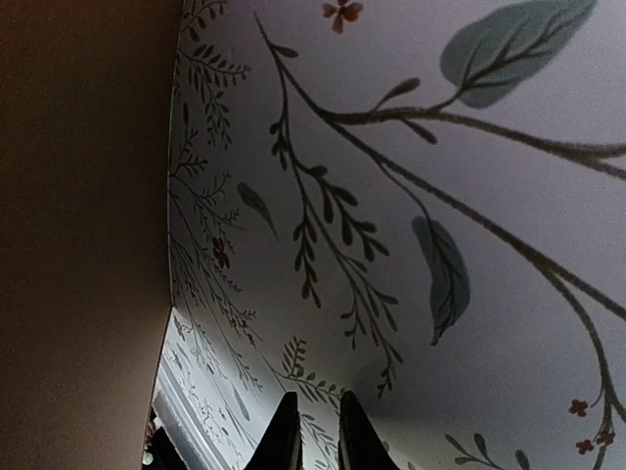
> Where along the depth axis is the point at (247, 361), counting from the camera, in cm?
14.2 cm.
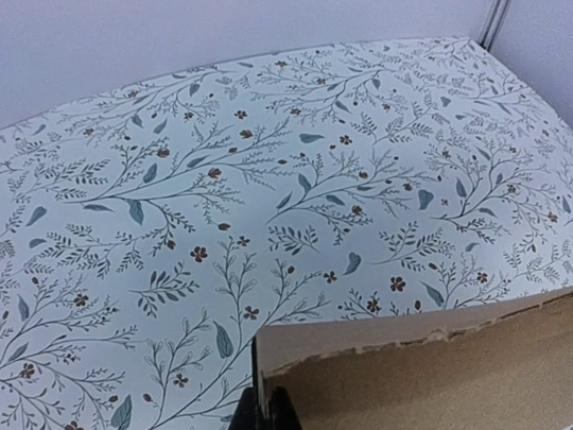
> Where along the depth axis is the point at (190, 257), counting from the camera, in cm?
34.3 cm.
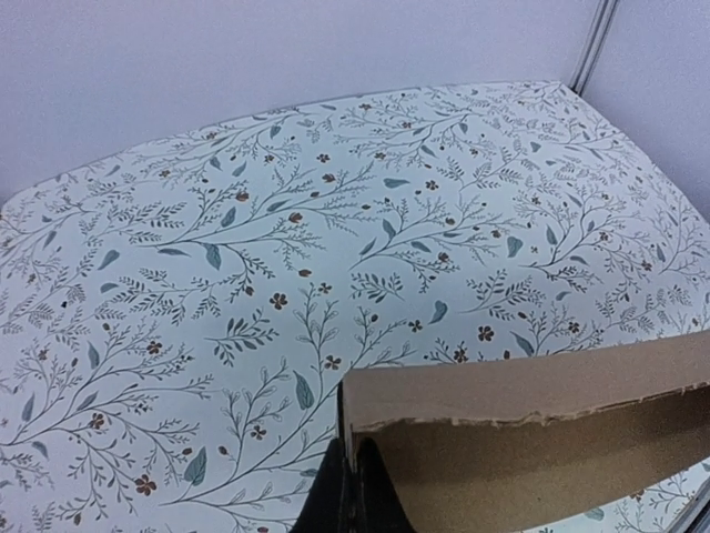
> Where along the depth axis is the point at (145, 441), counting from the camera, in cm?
26.2 cm.
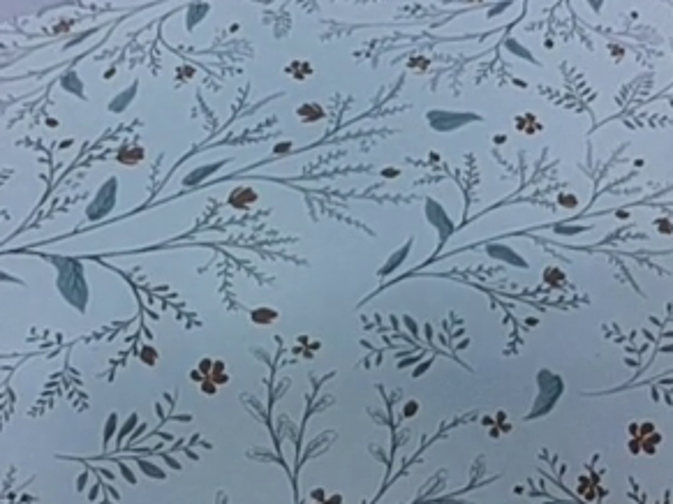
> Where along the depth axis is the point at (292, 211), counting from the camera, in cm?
40.6 cm.
